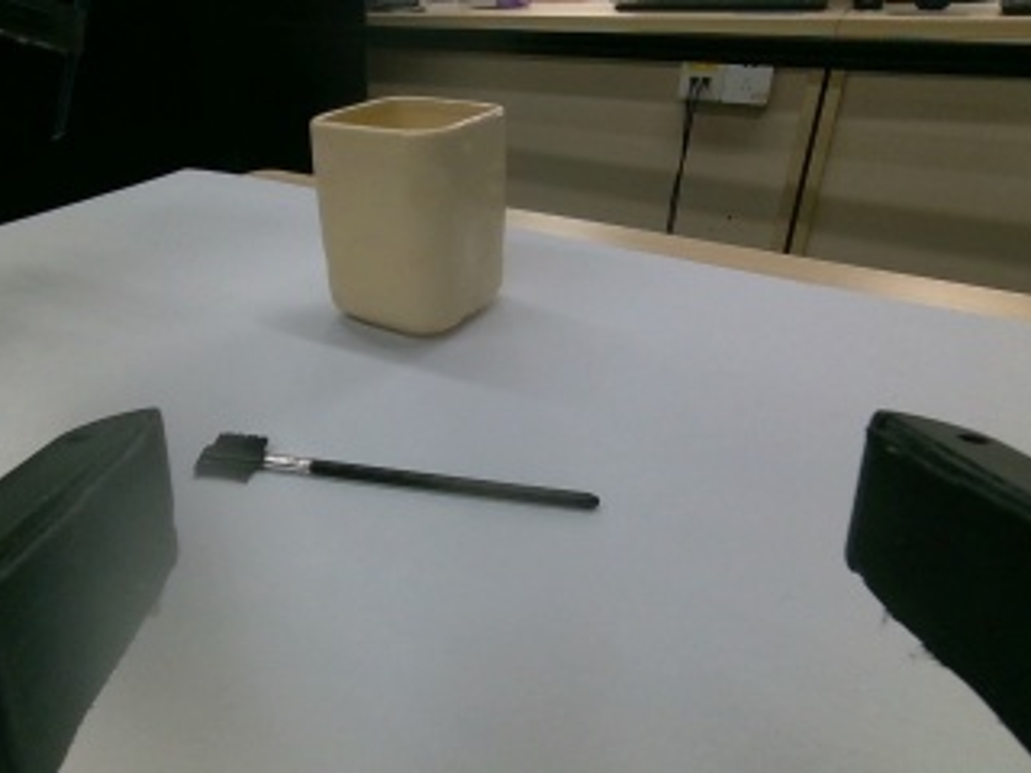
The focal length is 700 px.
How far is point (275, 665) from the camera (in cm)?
21.0
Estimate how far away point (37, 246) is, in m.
0.53
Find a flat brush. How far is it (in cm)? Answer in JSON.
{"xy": [391, 475], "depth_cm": 28.1}
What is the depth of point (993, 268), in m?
1.30
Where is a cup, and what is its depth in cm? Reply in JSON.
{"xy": [410, 210], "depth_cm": 34.0}
